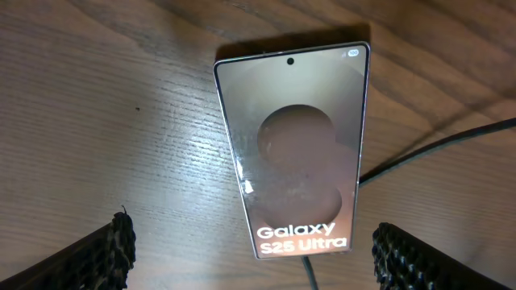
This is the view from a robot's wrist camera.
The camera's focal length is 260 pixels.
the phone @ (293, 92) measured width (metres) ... 0.075
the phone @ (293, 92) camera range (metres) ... 0.133
